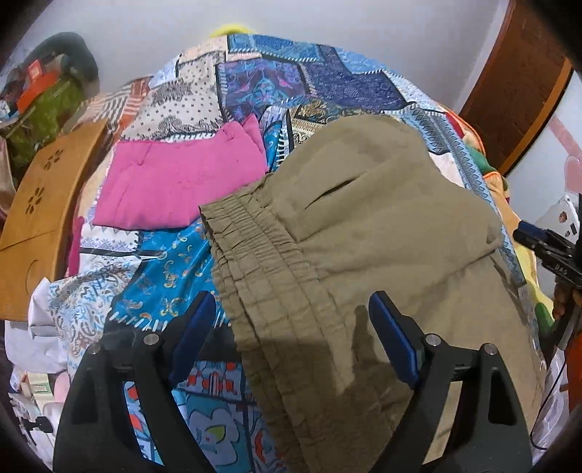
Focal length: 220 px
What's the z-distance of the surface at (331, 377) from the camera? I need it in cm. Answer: The depth is 10.6 cm.
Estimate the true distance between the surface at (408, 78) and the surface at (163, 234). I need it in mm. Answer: Estimated: 2018 mm.
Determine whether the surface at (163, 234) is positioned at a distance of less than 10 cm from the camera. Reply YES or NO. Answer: NO
